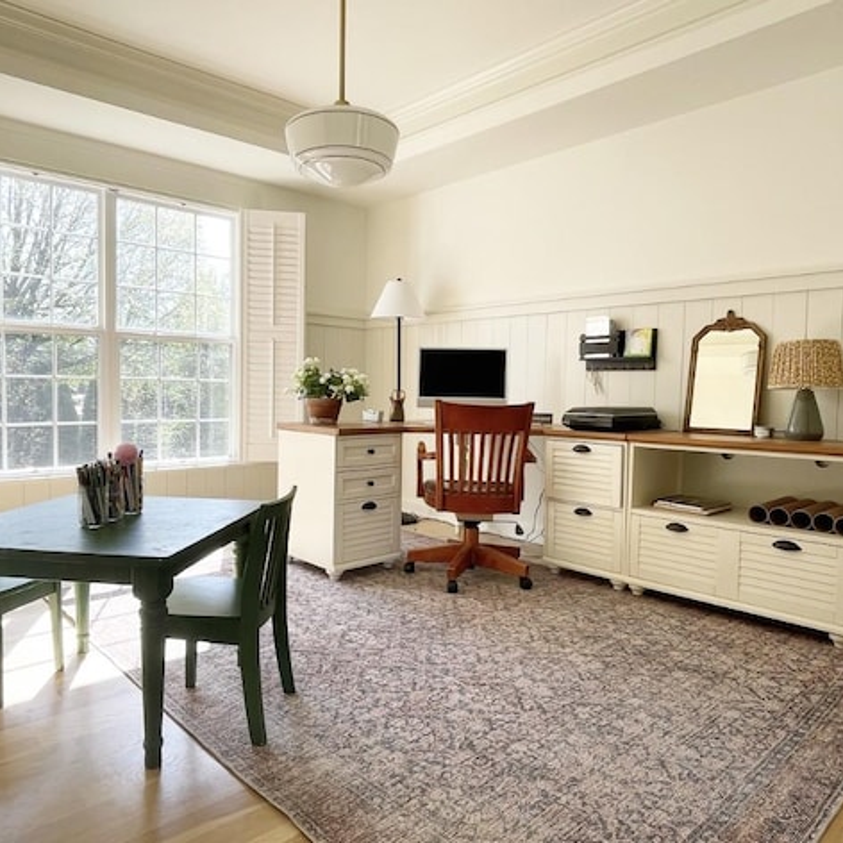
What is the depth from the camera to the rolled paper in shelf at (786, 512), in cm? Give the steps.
Opposite edges: (768, 522), (816, 502)
Physical size across the view ≈ 22.4 cm
Size in pixels = √((816 − 768)² + (522 − 502)²) = 52 px
Focal length ≈ 640 px
Depth = focal length × physical size ÷ size in pixels = 640 × 22.4 ÷ 52 = 275.7 cm
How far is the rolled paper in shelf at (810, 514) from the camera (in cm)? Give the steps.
Opposite edges: (792, 524), (838, 505)
Physical size across the view ≈ 21.1 cm
Size in pixels = √((838 − 792)² + (524 − 505)²) = 50 px
Depth = focal length × physical size ÷ size in pixels = 640 × 21.1 ÷ 50 = 270.1 cm
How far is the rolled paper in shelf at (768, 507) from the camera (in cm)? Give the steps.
Opposite edges: (747, 512), (796, 499)
Physical size across the view ≈ 22.6 cm
Size in pixels = √((796 − 747)² + (512 − 499)²) = 51 px
Depth = focal length × physical size ÷ size in pixels = 640 × 22.6 ÷ 51 = 283.6 cm
